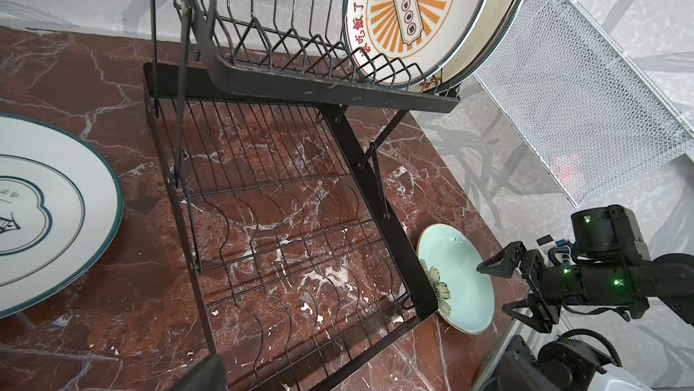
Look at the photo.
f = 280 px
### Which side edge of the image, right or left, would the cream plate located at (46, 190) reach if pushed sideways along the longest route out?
right

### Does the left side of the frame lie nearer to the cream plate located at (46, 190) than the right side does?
yes

